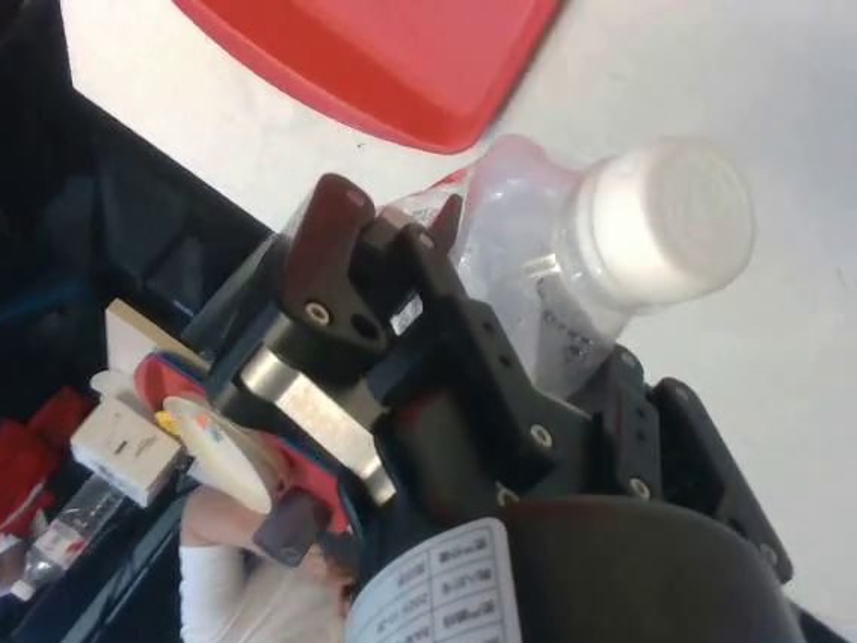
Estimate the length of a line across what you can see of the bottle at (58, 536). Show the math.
Actual size ≈ 6.5 cm
Edges: (48, 527), (79, 554)
Size in pixels = √((79 − 48)² + (554 − 527)²) = 41 px
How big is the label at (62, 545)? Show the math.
Actual size ≈ 6.3 cm
Edges: (46, 532), (76, 557)
Size in pixels = √((76 − 46)² + (557 − 532)²) = 39 px
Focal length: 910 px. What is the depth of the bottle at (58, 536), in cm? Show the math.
Distance = focal length × actual size / size in pixels = 910 × 6.5 / 41 = 144.3 cm
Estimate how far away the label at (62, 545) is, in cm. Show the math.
Distance = focal length × actual size / size in pixels = 910 × 6.3 / 39 = 147.0 cm
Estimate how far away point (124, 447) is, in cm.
149.9
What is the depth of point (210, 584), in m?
1.848
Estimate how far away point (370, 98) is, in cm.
49.5
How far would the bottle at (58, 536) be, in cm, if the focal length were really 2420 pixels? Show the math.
Distance = focal length × actual size / size in pixels = 2420 × 6.5 / 41 = 383.7 cm
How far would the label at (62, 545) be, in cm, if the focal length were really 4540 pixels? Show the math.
Distance = focal length × actual size / size in pixels = 4540 × 6.3 / 39 = 733.4 cm
